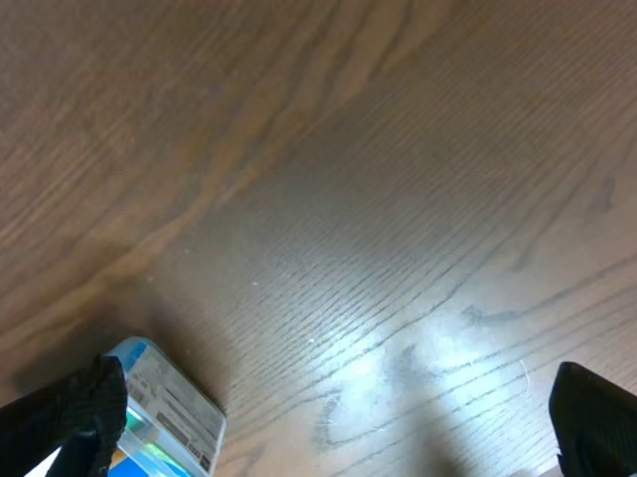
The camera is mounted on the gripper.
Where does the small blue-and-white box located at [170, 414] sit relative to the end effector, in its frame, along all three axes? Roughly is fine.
Left 122 mm, down 175 mm and forward 157 mm

